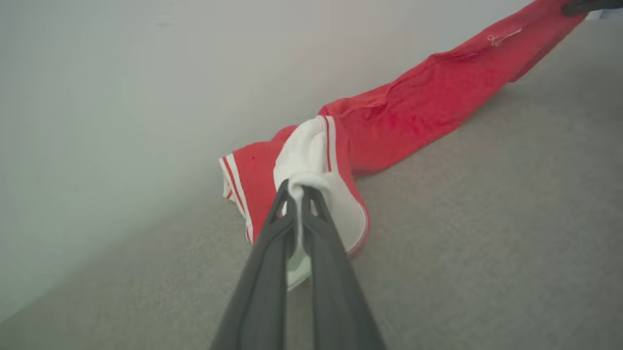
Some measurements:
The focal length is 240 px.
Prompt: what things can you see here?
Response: there's a red and white piece of clothing or cloth, a gripper with dark fingers, a grey surface and a pale wall.

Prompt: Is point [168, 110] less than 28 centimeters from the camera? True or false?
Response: false

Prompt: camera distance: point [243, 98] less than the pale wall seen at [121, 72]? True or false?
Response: false

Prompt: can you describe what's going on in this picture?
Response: a gripper reaches in from the bottom and seems to be holding the white part of a red and white cloth. the cloth is stretched out over a plain grey surface, with its far end lifted near the top right corner. a pale, bare wall is behind it.

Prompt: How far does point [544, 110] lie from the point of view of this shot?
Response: about 24.1 centimeters

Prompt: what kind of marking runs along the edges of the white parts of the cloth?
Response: thin stripes or trim in red and white

